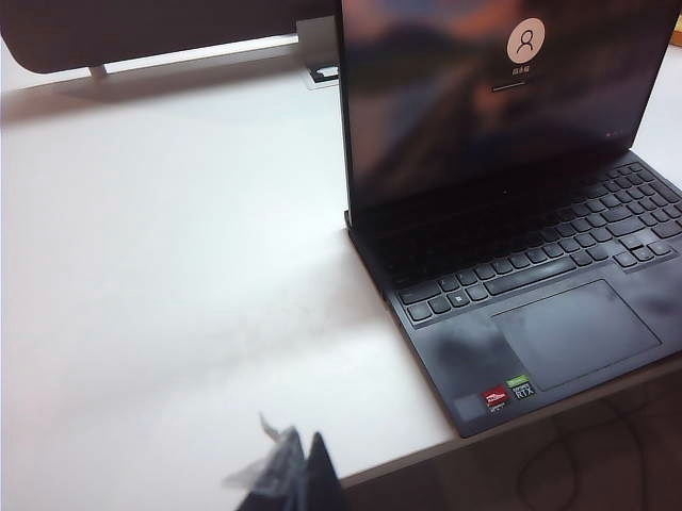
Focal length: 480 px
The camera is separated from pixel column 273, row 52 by 31.0 in.
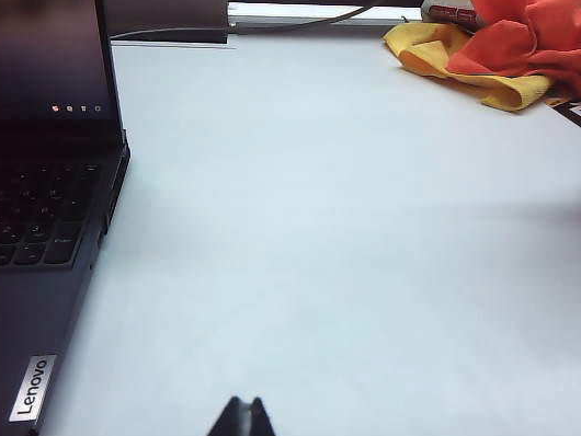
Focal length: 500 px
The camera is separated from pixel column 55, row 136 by 14.6 in.
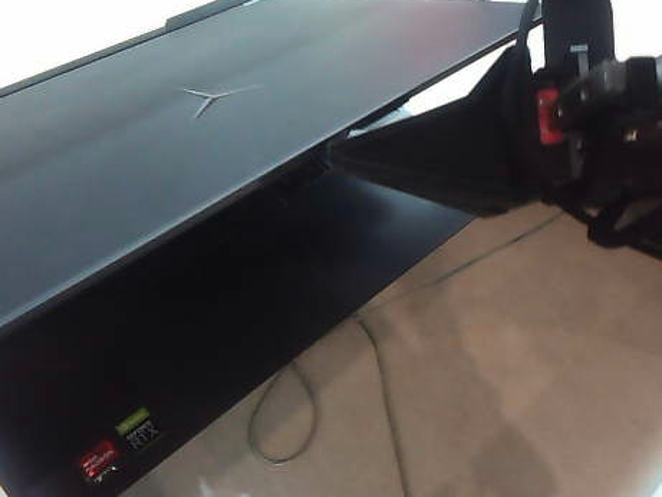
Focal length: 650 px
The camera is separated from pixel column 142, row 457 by 12.5 in.
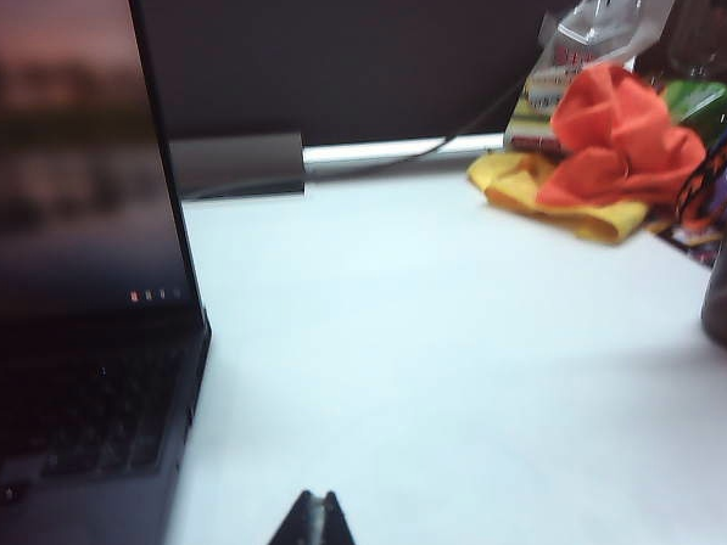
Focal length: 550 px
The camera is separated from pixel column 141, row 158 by 14.2 in.
